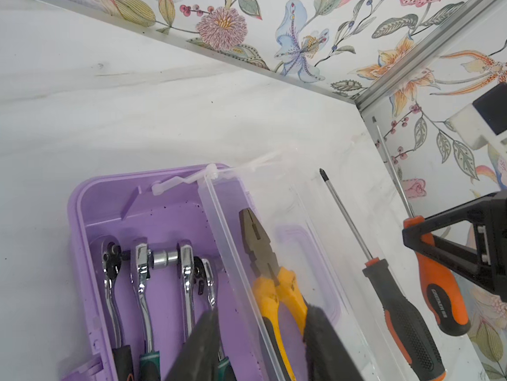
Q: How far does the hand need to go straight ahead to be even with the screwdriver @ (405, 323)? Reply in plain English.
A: That'd be 10.8 centimeters.
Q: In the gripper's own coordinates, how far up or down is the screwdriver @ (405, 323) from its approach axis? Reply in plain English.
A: It's 15.0 centimeters down.
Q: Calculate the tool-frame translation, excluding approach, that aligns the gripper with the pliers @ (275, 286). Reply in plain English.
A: Go 1.2 centimeters right and 11.5 centimeters down.
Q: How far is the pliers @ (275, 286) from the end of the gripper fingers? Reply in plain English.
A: That's about 16.3 centimeters.
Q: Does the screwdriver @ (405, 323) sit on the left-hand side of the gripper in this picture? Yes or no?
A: No
